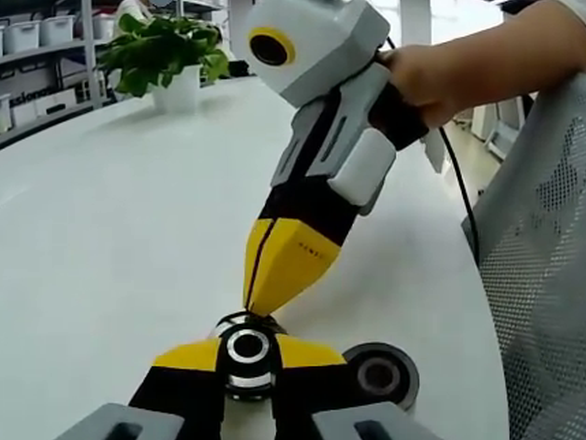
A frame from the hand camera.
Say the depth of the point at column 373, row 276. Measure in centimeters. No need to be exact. around 19 centimeters
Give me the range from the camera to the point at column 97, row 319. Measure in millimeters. around 144 millimeters
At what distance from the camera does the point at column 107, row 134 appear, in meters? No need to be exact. around 0.55 meters
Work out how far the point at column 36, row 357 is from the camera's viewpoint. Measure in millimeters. around 108 millimeters
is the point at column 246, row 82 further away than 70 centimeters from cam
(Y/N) Y
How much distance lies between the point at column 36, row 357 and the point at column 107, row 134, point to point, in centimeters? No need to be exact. around 59 centimeters
